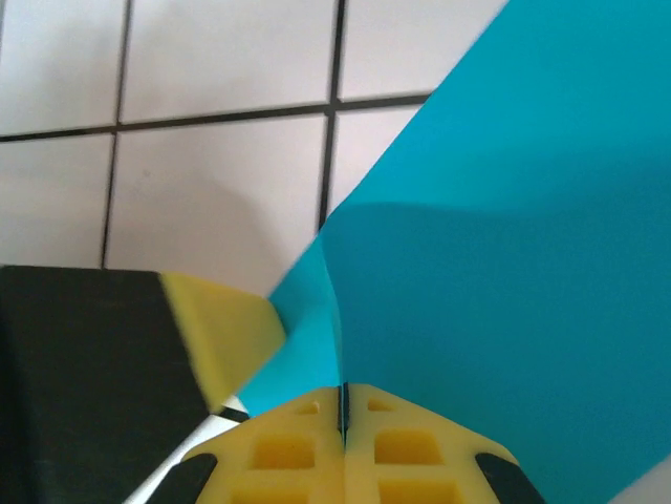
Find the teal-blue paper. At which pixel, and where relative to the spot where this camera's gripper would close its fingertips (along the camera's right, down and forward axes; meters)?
(503, 263), offset (0.039, -0.033, 0.008)

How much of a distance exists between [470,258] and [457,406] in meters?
0.038

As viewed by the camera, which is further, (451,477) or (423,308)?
(423,308)

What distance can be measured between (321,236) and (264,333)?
0.033m

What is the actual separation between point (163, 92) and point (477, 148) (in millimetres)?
122

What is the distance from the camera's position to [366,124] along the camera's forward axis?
0.122m

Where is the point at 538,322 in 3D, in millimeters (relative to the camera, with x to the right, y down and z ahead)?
(48, 16, 97)

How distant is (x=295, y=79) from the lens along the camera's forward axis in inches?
5.26

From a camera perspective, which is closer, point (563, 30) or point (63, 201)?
point (563, 30)

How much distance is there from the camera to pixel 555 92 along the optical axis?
0.320 ft

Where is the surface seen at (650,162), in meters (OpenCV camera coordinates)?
(0.068, -0.020, 0.089)

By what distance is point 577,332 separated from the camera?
9.3 cm

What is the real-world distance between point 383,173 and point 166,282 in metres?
0.064

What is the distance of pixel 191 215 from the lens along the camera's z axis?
0.150 metres

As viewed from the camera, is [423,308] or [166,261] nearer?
[423,308]

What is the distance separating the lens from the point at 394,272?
11.4cm

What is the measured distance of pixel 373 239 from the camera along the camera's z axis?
11.7cm

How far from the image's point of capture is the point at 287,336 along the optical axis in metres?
0.128
